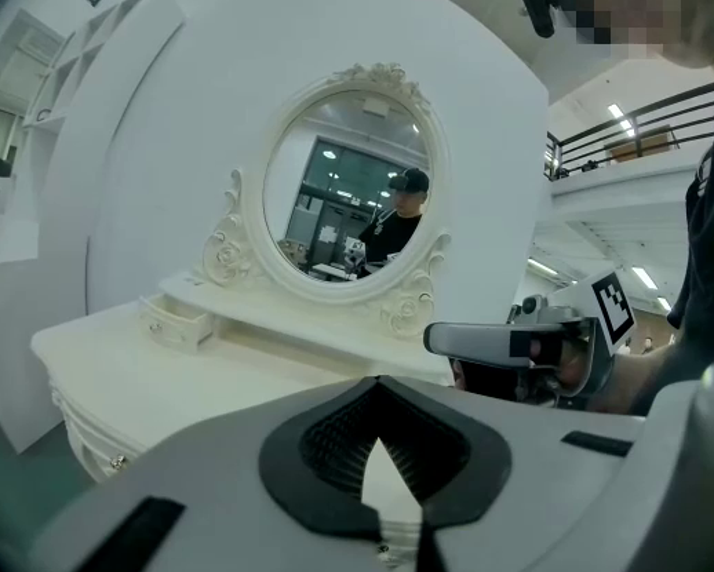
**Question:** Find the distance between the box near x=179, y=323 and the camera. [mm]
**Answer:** 350

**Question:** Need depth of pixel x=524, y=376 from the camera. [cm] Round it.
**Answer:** 14

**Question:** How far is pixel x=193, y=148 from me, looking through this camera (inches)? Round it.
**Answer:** 19

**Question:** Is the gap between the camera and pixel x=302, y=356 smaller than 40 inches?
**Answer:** yes

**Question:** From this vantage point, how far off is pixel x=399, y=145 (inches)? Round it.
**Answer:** 21

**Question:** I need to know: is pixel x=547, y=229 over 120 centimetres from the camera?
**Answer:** yes

